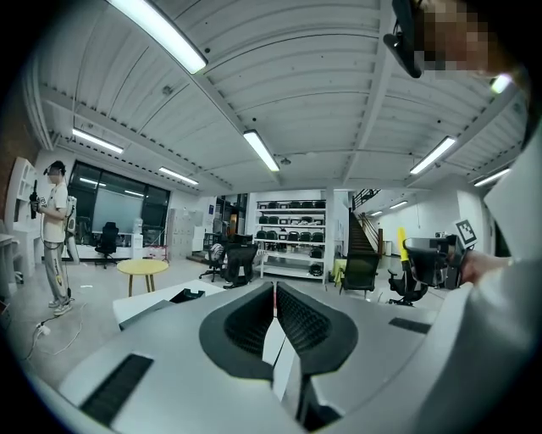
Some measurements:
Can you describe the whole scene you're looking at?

Dark, textured gripper fingers are in the foreground, with a large indoor room with a white ceiling and long strip lights beyond them. There are office chairs, a round table, shelves holding dark items and a staircase at the back. One person stands on the left, and another is close by on the right, partly out of view.

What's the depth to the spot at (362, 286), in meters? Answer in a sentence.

From the viewpoint of this photo, the spot at (362, 286) is 1.59 m away.

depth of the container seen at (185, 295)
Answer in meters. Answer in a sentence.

The container seen at (185, 295) appears at a camera distance of 0.59 m.

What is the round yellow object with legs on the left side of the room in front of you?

It's a small round table.

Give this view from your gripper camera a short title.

Gripper view of a bright workspace

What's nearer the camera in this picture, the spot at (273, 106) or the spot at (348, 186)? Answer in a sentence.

Looking at the spot at (273, 106) and the spot at (348, 186), the camera sits closer to the spot at (273, 106).

